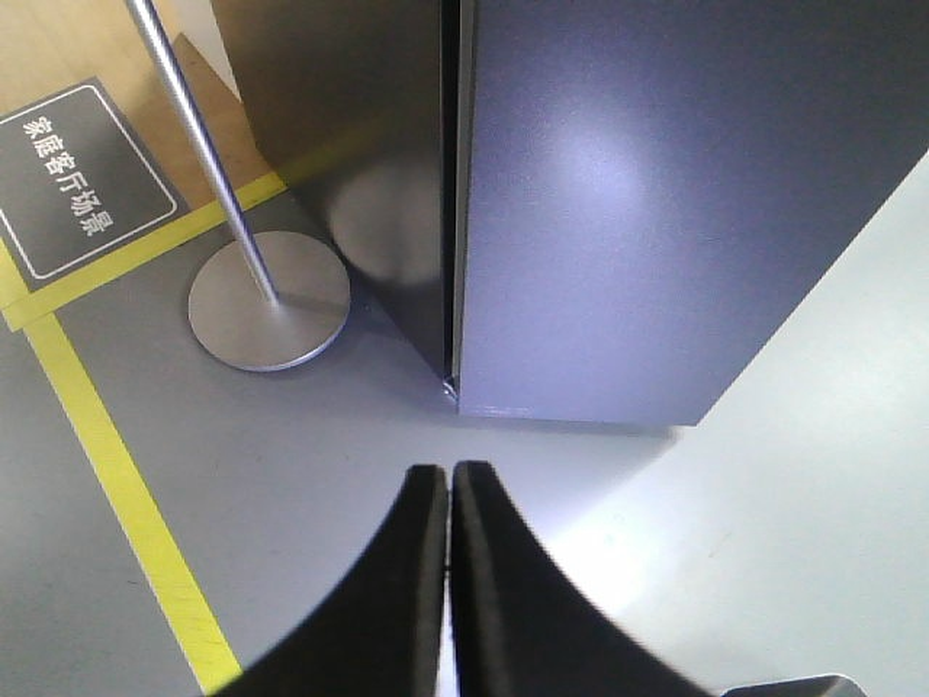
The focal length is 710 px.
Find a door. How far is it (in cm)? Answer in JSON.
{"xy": [653, 190], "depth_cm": 61.2}
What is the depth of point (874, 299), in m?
1.221
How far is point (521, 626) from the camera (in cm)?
6.8
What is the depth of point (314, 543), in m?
1.050
